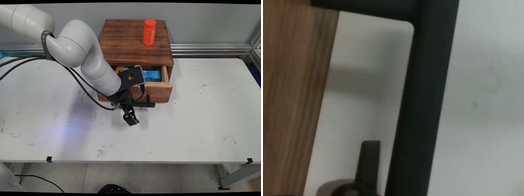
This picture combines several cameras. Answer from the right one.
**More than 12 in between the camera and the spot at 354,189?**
no

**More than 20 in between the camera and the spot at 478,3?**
no

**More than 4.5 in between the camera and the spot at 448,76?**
yes

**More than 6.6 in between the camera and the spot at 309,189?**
yes

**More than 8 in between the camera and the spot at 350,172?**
yes

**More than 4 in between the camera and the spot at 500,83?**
yes

